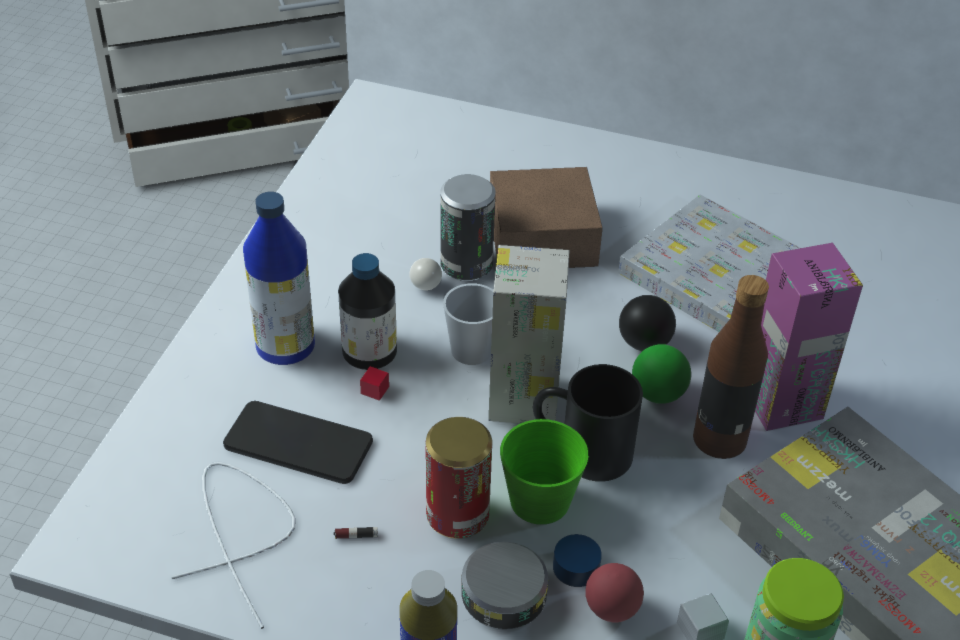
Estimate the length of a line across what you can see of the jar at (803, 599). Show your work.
Real size ~ 7.6 cm
Edges: (756, 599), (843, 599)
Size in pixels = 843 - 756 = 87 px
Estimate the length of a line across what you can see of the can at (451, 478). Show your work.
Real size ~ 6.4 cm
Edges: (426, 478), (490, 478)
Size in pixels = 490 - 426 = 64 px
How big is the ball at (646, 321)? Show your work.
Real size ~ 6.4 cm
Edges: (620, 328), (674, 314)
Size in pixels = sqrt((674 - 620)**2 + (328 - 314)**2) = 56 px
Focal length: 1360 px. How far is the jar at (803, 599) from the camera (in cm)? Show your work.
Depth = focal length * real size / size in pixels = 1360 * 7.6 / 87 = 118.8 cm
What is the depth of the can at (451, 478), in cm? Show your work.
Depth = focal length * real size / size in pixels = 1360 * 6.4 / 64 = 136.0 cm
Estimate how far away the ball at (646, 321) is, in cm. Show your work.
Depth = focal length * real size / size in pixels = 1360 * 6.4 / 56 = 155.4 cm
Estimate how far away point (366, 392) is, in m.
1.539
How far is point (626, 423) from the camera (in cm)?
140.6
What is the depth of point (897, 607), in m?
1.285
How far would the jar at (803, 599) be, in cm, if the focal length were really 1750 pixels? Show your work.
Depth = focal length * real size / size in pixels = 1750 * 7.6 / 87 = 152.9 cm
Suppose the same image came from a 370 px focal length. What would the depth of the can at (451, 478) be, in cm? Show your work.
Depth = focal length * real size / size in pixels = 370 * 6.4 / 64 = 37.0 cm
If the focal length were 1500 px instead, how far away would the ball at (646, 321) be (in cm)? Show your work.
Depth = focal length * real size / size in pixels = 1500 * 6.4 / 56 = 171.4 cm
